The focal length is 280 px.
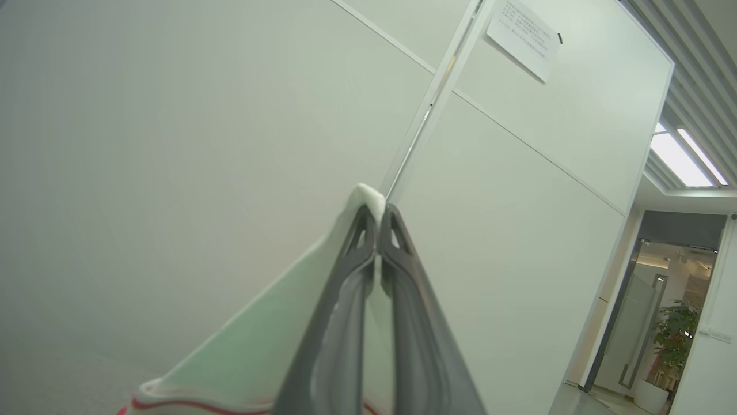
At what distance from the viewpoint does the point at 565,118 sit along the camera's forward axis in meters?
0.771

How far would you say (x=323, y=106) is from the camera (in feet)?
1.928

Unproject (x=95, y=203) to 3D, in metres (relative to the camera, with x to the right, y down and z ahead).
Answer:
(-0.504, 0.010, 0.498)

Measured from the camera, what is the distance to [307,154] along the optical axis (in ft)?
1.924

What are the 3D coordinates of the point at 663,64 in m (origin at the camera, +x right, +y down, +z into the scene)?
(0.958, -0.437, 0.857)

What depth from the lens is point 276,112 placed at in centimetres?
56.4

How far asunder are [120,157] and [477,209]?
77.0 centimetres

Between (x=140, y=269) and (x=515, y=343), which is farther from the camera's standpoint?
(x=515, y=343)

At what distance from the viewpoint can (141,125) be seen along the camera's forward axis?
0.507 m

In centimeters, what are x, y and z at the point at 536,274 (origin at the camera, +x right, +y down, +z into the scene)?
(46.5, 21.1, 76.8)

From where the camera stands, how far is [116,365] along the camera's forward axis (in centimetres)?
39.4

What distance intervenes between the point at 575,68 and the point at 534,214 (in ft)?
1.401

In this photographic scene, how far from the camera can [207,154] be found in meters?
0.540

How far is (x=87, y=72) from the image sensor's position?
1.557 feet

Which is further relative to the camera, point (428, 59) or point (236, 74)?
point (428, 59)

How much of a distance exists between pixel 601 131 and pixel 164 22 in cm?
111.9

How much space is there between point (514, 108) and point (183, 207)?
80.0cm

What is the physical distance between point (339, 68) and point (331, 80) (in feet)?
0.104

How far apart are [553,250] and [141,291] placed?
39.07 inches

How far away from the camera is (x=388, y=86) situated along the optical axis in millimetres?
620

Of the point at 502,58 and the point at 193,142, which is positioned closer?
the point at 193,142
